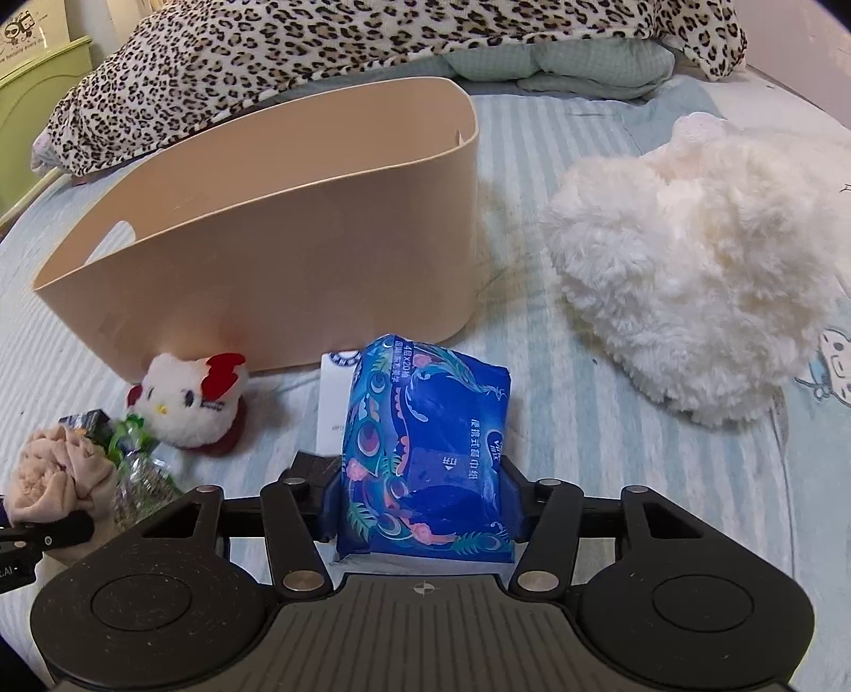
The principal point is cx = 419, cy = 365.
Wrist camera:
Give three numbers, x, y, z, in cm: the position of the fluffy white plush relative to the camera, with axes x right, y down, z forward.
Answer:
(11.9, -3.8, 14.5)
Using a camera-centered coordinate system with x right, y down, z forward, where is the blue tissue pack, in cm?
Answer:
(0.1, 2.1, 12.4)
